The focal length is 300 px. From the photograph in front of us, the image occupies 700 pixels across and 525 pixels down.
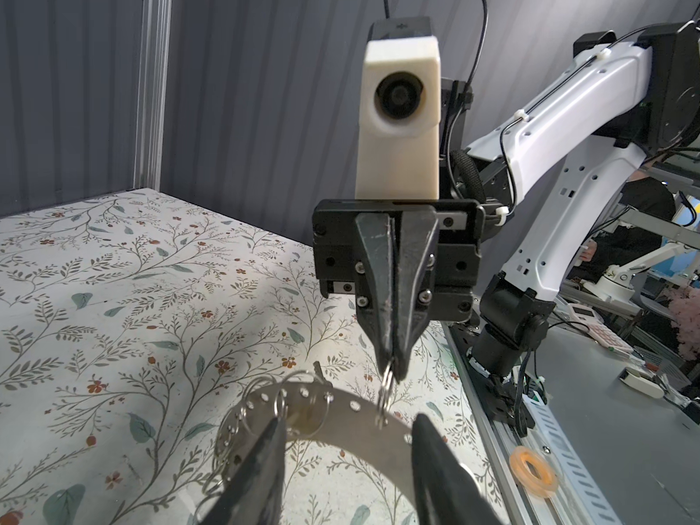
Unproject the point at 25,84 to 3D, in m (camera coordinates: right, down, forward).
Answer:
(-0.477, -0.245, 0.430)

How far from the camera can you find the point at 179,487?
0.717ft

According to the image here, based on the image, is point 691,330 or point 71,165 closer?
point 71,165

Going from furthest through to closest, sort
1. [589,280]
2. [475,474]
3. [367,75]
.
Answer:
1. [589,280]
2. [475,474]
3. [367,75]

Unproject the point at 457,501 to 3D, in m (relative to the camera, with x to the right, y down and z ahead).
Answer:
(0.022, 0.047, 0.063)

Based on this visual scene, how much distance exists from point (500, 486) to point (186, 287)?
1.486ft

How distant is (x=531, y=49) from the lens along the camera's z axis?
0.594 m

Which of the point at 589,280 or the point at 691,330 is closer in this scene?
the point at 589,280

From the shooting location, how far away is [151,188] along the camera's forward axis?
0.729m

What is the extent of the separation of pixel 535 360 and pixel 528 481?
300mm

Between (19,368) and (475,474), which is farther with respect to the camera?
(475,474)

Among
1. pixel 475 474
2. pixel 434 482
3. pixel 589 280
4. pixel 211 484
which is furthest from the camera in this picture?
pixel 589 280

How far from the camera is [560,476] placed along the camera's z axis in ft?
1.141

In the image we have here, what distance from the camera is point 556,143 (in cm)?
29.6

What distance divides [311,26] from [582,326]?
953 mm

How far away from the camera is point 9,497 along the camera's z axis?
185 millimetres

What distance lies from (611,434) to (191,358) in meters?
0.599

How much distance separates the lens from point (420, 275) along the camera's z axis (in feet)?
0.445

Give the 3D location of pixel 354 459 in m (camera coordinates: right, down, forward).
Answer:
(0.004, 0.175, 0.282)

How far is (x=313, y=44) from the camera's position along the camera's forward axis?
612mm

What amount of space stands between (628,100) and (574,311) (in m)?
0.701

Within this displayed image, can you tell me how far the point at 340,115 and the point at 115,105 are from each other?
452mm

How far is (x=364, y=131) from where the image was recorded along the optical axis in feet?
0.492
